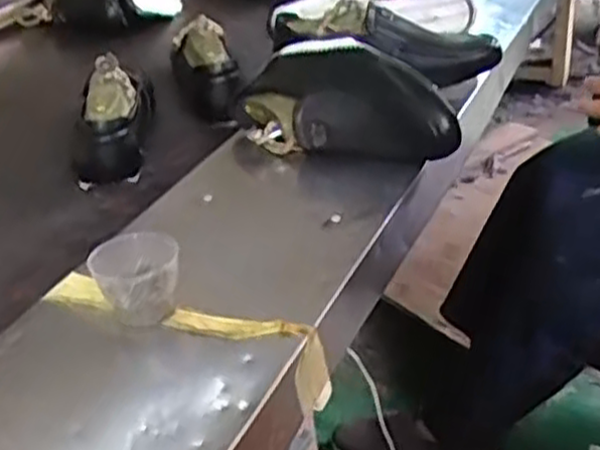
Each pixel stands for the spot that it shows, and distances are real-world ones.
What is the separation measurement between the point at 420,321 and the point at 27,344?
2.888ft

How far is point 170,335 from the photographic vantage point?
1.837 feet

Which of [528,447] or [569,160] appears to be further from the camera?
[528,447]

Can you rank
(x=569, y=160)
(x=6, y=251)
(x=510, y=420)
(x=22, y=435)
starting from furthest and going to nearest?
(x=510, y=420), (x=569, y=160), (x=6, y=251), (x=22, y=435)

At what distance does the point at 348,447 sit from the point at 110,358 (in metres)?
0.81

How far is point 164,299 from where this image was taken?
566 millimetres

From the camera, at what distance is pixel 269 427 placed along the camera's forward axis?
19.51 inches

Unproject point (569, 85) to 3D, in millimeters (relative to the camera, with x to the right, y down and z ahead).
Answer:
(789, -410, 2223)

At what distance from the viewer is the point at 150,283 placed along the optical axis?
1.844ft

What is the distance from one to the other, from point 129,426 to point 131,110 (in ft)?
1.50

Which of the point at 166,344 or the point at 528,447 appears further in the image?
the point at 528,447

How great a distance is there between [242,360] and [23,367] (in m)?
0.15

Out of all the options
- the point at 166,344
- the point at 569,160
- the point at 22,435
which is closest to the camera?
the point at 22,435

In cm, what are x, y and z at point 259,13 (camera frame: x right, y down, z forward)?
(-6.5, -34.0, 124.5)

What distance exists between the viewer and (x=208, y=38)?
3.107 ft

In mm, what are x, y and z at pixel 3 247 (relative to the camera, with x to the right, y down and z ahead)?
(-291, 22, 775)

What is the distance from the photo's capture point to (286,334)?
53.9 cm

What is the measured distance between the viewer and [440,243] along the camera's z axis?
1.53 m

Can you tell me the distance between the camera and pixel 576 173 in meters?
0.90

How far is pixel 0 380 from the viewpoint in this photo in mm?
531

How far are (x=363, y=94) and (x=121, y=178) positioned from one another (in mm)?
292

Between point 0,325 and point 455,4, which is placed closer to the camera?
point 0,325

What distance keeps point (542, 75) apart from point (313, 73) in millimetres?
1556
